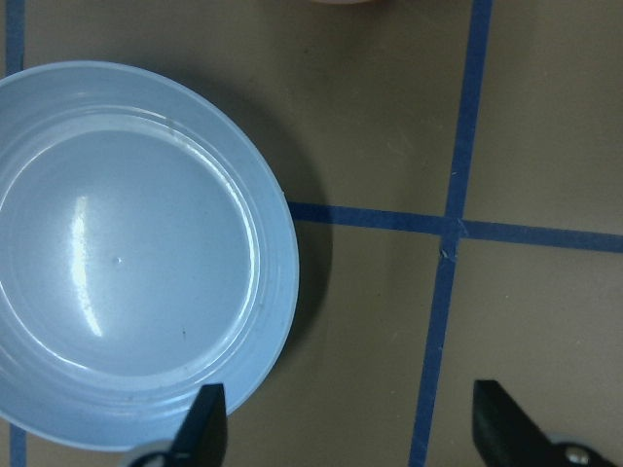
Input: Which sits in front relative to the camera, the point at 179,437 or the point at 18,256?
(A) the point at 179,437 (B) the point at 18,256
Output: (A) the point at 179,437
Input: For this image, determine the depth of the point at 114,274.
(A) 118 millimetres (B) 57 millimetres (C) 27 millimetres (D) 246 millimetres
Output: (D) 246 millimetres
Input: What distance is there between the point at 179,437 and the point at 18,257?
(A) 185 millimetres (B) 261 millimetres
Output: (A) 185 millimetres
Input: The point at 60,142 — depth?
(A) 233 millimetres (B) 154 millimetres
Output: (A) 233 millimetres
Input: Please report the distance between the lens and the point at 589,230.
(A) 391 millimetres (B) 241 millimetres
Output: (B) 241 millimetres
